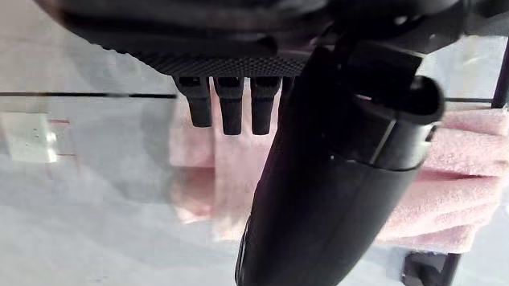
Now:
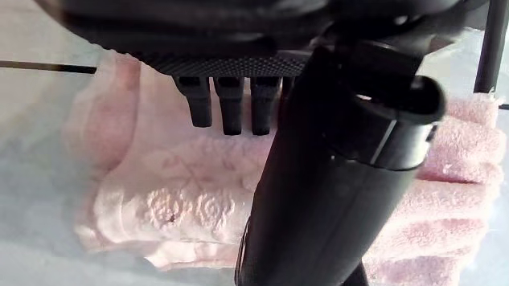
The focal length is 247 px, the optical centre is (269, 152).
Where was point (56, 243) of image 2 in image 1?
[158, 213]
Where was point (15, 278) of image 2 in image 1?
[131, 238]
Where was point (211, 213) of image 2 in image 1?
hidden
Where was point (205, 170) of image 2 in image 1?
hidden
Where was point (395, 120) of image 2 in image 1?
on the gripper
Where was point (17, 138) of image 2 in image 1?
[119, 141]
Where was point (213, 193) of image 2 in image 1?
hidden
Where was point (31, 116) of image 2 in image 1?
[127, 123]
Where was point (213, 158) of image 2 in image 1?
hidden
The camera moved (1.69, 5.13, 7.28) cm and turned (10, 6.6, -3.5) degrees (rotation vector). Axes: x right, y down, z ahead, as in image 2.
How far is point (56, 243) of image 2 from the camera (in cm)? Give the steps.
Same point in image 1: (158, 213)
Lens distortion: small
With the camera's turn undone = (158, 213) rotated by (-10, -6.6, 3.5) degrees = (108, 258)
Shift in x = 108 − 56 = 52 px
Pixels from centre = 108 − 269 = -161 px
Depth = (focal length × move right − pixels from centre × move ahead) ÷ shift = (247 × 1.69 − (-161) × 7.28) ÷ 52 = (417.43 − (-1172.08)) ÷ 52 = 1589.51 ÷ 52 = 30.6 cm
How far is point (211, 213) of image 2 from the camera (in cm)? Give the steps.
Same point in image 1: hidden, so can't triangulate
Depth ≈ 18.0 cm
